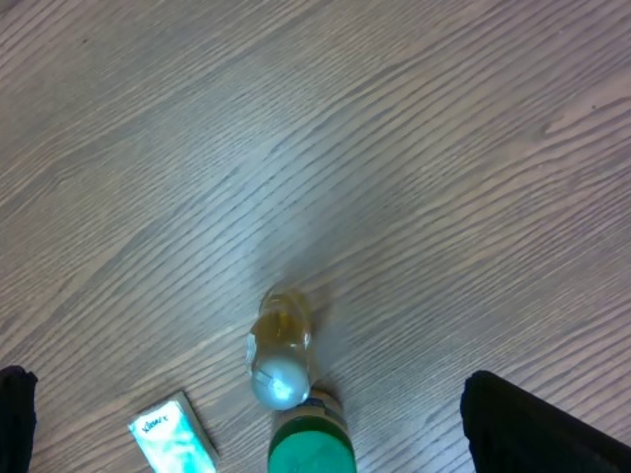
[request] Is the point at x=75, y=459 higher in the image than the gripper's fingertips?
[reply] no
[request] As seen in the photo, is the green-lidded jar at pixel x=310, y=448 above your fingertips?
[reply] no
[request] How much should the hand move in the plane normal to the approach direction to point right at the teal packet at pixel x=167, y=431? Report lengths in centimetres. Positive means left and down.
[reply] 8.3, 24.5
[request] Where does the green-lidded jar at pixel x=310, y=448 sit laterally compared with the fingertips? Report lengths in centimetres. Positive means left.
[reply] -3.6
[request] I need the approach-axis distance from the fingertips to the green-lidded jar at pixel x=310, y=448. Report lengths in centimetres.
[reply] 14.4
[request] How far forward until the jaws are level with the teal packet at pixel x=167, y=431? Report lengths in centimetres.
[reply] 19.8
